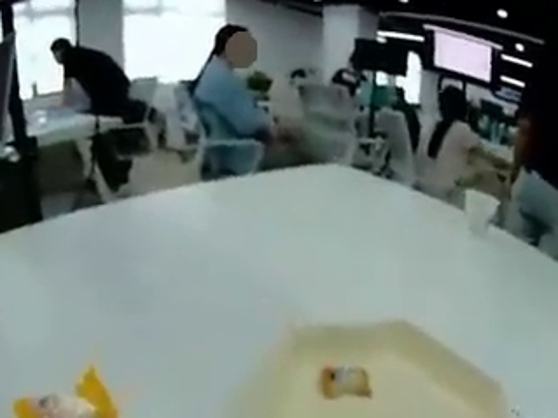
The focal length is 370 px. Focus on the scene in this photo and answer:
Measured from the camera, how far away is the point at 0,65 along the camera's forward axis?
1.822 feet

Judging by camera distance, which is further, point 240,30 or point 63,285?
point 240,30

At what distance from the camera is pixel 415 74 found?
5132mm

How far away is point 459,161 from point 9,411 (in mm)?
2306

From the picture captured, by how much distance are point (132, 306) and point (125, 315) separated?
0.58 inches

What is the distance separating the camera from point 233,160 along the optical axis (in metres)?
1.854

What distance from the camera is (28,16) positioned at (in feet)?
10.744

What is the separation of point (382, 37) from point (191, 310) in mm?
6618

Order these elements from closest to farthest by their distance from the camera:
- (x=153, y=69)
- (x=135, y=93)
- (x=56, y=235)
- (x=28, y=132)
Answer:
(x=56, y=235) < (x=28, y=132) < (x=135, y=93) < (x=153, y=69)

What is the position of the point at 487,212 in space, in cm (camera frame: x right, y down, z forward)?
(41.8, -2.0, 66.0)

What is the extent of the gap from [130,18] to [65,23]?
0.882m

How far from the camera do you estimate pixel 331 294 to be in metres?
0.404

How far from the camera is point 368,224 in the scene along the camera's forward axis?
631 mm

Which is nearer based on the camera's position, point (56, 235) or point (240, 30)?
point (56, 235)

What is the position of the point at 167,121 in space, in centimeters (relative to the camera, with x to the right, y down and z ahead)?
(-135.4, -116.3, 452.9)

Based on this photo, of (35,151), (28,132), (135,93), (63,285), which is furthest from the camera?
(135,93)

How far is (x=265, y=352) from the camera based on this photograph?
0.299 meters

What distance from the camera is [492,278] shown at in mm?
514

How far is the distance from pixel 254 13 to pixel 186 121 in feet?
7.967

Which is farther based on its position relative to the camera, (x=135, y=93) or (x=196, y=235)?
(x=135, y=93)

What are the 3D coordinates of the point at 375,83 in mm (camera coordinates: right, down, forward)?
(1034, -1321, 3611)

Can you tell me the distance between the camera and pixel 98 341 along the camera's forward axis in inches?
10.94

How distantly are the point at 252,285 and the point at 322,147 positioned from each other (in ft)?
6.245
